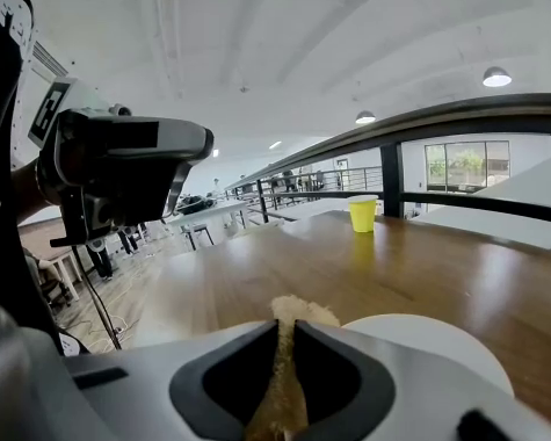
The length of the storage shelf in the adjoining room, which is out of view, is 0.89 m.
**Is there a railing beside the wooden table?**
Yes, a dark railing runs alongside the table.

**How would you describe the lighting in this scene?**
The scene is brightly lit, with the ceiling and walls appearing pale.

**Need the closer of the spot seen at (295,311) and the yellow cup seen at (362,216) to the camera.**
spot seen at (295,311)

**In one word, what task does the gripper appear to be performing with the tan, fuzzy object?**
Grasping

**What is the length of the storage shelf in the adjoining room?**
0.89 m

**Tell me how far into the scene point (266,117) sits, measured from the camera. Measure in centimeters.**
435.4

